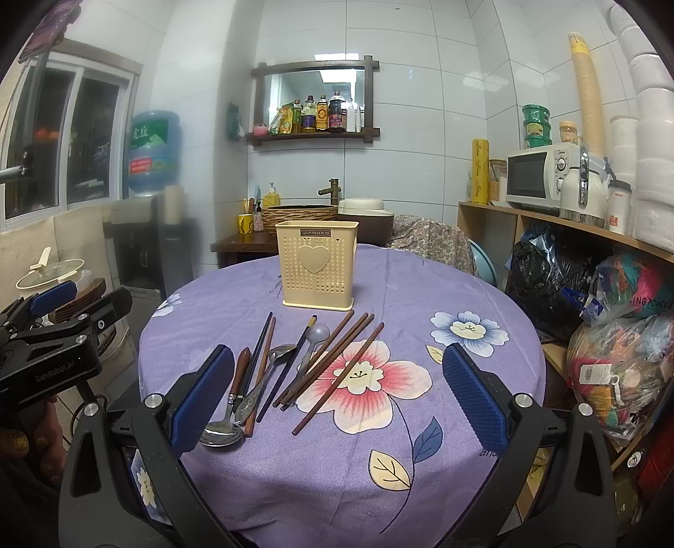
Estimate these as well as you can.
pixel <250, 60> camera distance: 1152 mm.
pixel <340, 418> camera distance: 232 mm.
pixel <454, 365> camera distance: 97 mm.
pixel <235, 388> camera distance: 255 mm.
pixel <409, 417> camera distance: 228 mm.
pixel <502, 390> camera distance: 69 mm.
camera depth of pixel <514, 205>: 958 mm.
